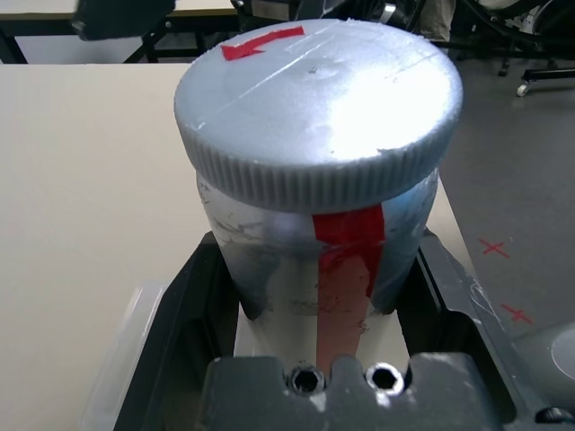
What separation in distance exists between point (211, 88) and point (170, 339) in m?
0.058

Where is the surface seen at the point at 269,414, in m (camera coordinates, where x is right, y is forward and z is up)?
(-0.003, 0.062, -0.035)

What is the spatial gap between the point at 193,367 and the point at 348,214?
5.5cm

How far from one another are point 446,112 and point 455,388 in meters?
0.051

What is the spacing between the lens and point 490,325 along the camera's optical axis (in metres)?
0.080

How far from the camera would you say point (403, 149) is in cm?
6.1

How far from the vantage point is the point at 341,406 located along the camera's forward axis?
0.206ft

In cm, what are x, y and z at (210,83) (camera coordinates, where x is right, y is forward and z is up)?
(-1.7, 7.6, 2.9)

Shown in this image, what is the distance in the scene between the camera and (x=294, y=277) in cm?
8.2

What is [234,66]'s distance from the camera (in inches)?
3.15

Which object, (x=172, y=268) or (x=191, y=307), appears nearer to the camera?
(x=191, y=307)

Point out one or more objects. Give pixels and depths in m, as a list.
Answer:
- cap (320, 100): 0.070 m

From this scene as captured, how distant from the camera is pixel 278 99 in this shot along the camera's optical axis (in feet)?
0.233

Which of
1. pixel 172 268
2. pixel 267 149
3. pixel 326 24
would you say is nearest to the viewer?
pixel 267 149

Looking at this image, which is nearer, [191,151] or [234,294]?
[191,151]

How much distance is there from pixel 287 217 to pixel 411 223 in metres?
0.029

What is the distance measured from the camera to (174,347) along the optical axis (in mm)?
80

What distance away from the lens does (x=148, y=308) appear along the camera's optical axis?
0.906ft
